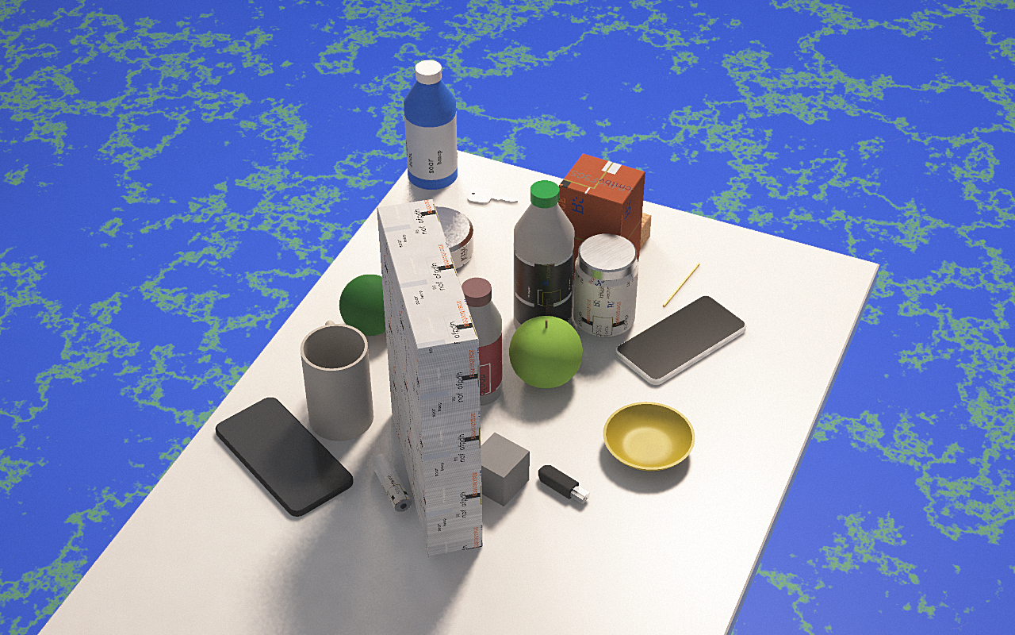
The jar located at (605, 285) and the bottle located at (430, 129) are 0.32 meters apart.
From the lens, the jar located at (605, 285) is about 1.69 meters away.
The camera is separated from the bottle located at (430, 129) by 1.87 meters.
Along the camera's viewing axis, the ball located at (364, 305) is 1.70 meters out.
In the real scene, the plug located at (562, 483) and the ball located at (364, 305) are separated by 0.30 meters, point to point.
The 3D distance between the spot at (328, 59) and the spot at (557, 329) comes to 1.85 meters.
